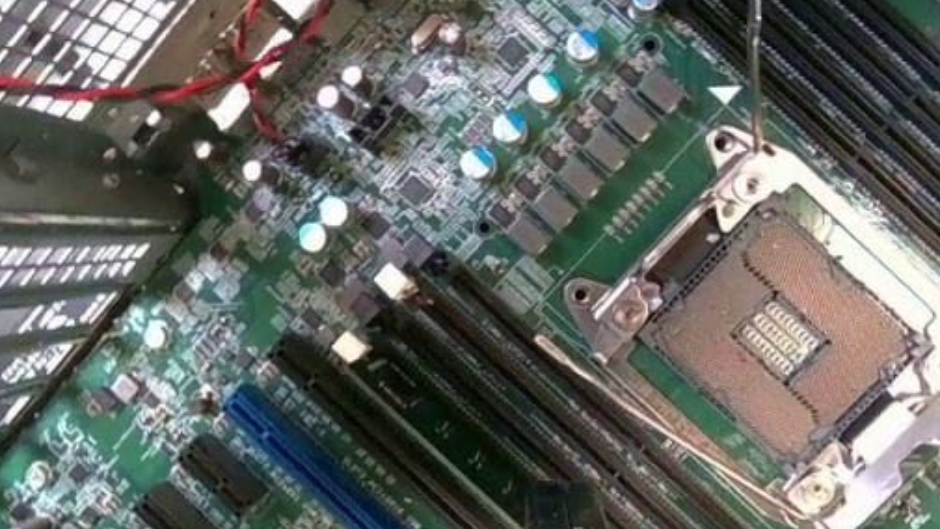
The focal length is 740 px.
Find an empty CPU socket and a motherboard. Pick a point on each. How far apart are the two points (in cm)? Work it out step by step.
Empty CPU socket: at (788, 326), depth ≈ 19.7 cm
Motherboard: at (527, 118), depth ≈ 20.0 cm
Gap across the image ≈ 9.0 cm
Depth gap = 20.0 - 19.7 = 0.3 cm
Distance = √(gap across the image² + depth gap²) = √(9.0² + 0.3²) = 9.0 cm
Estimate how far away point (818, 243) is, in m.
0.19
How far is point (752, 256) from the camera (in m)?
0.20
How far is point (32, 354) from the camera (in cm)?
19.3
